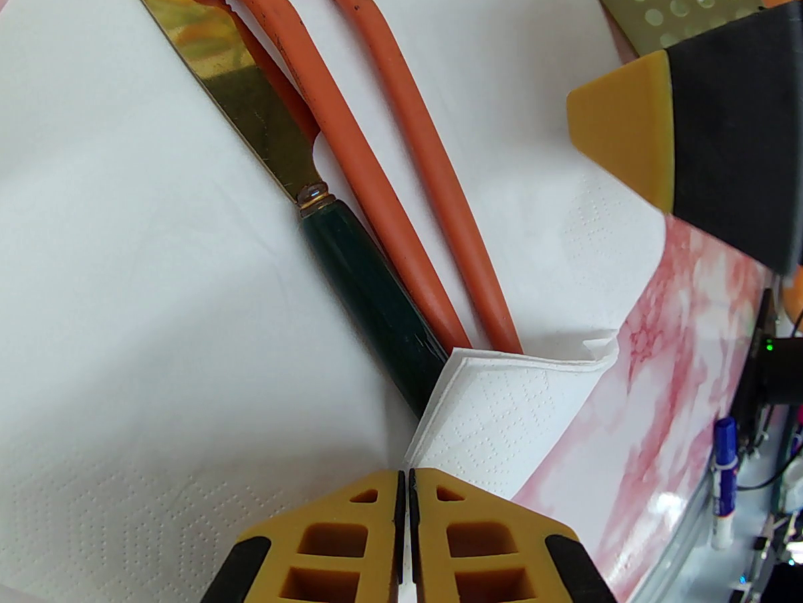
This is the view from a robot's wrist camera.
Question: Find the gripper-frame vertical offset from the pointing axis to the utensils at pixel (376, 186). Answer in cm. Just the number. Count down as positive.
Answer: -5.4

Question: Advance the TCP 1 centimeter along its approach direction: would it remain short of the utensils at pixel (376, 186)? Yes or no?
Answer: Yes

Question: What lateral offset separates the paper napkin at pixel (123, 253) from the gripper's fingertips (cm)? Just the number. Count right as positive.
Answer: -4.5

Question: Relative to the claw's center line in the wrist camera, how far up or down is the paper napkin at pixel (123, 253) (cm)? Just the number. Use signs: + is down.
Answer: -5.3

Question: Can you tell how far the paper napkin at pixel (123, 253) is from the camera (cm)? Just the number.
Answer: 6.8

